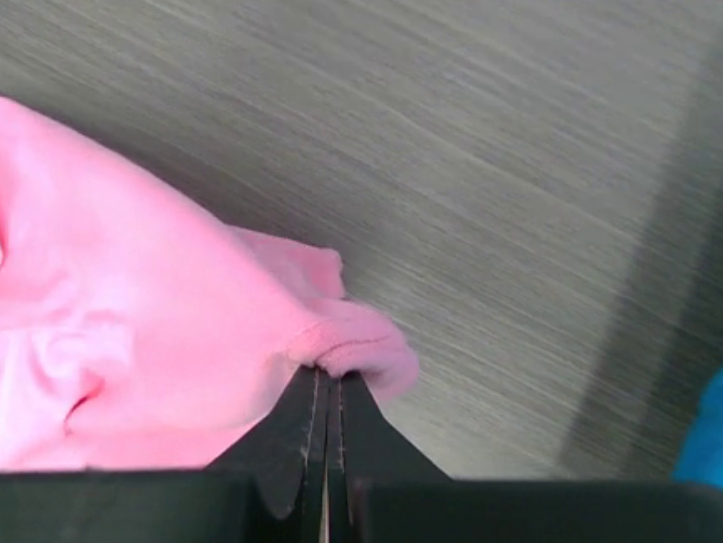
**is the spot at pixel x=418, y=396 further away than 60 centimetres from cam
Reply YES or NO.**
NO

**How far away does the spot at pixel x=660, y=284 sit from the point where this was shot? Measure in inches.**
13.8 inches

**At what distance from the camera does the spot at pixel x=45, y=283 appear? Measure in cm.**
31.3 centimetres

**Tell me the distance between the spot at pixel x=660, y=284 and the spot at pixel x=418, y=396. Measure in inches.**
5.6 inches

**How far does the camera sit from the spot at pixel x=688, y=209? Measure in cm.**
35.3 centimetres

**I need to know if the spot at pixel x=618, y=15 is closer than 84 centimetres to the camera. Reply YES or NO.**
YES

